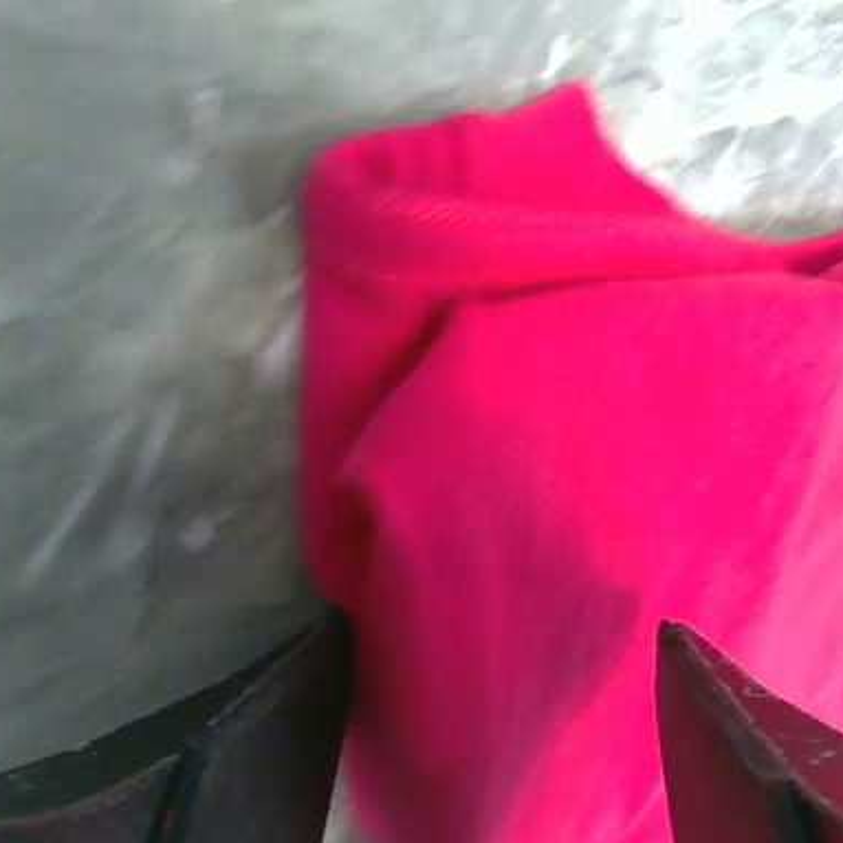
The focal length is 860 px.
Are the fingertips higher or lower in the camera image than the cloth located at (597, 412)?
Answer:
lower
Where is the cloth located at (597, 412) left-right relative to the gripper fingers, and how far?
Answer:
right: 16 mm
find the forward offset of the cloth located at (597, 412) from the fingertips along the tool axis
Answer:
approximately 26 mm
